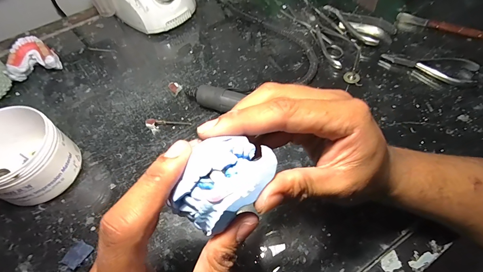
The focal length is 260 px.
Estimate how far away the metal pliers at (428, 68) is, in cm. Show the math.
Opposite edges: (379, 64), (478, 72)
True size parallel to the image plane ≈ 14.1 cm
Size in pixels = √((478 − 379)² + (72 − 64)²) = 99 px
Depth = focal length × true size ÷ size in pixels = 260 × 14.1 ÷ 99 = 37.0 cm
